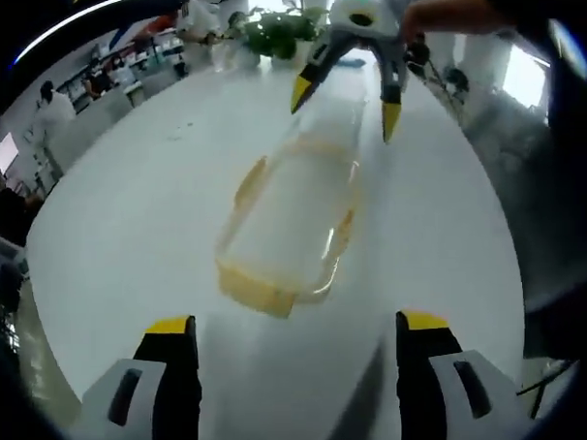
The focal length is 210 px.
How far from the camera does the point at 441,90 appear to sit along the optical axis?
8.350 ft

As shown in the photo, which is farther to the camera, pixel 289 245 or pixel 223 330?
pixel 289 245

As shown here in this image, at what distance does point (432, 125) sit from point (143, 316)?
1.847 ft

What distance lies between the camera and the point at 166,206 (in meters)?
0.218

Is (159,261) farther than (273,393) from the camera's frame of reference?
Yes

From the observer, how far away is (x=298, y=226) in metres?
0.192

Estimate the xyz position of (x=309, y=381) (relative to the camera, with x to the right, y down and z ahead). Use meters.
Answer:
(0.011, 0.114, 0.113)

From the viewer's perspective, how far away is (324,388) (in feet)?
0.356

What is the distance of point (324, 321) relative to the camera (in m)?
0.140

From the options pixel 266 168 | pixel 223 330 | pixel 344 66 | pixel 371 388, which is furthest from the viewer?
pixel 344 66

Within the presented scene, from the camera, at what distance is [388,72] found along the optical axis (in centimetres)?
16.7

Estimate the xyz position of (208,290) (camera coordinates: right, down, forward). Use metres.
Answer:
(-0.072, 0.060, 0.157)

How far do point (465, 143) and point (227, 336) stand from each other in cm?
51.5

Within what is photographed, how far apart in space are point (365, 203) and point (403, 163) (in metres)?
0.106

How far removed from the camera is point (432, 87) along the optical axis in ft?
8.442

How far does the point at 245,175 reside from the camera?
240mm

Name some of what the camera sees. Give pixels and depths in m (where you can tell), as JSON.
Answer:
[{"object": "clear plastic container", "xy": [288, 214]}, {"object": "green plant", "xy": [281, 31]}, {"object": "round white table", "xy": [126, 210], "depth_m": 0.220}]

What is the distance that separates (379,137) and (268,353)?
1.052 ft
